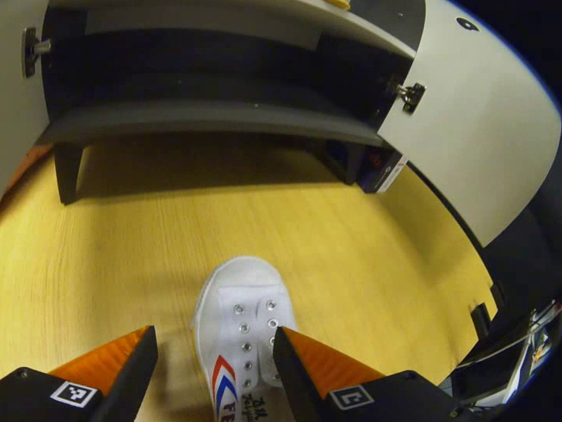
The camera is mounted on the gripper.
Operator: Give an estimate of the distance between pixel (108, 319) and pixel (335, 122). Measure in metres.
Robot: 0.380 m
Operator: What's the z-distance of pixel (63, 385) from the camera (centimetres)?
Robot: 4.1 cm
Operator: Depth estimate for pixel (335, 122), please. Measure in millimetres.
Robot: 330 mm
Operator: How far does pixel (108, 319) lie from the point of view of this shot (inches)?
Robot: 6.0 in
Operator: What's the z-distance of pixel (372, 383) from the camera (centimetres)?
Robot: 7.2 cm
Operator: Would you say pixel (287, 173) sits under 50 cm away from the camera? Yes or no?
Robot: Yes
